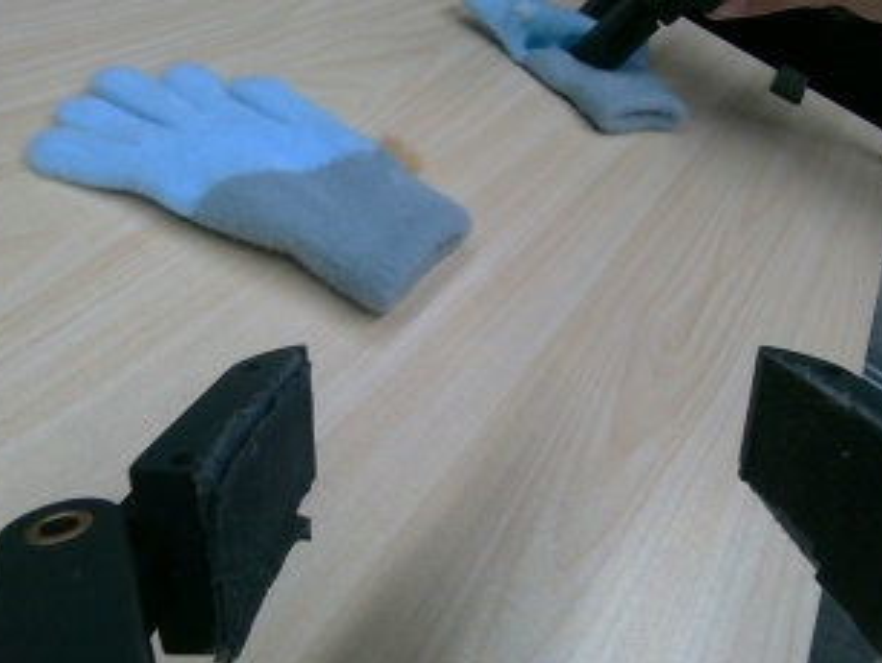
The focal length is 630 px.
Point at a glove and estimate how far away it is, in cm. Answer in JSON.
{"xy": [232, 151], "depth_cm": 20.2}
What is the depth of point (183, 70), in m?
0.226
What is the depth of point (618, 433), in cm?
19.2
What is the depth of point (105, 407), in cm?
15.2
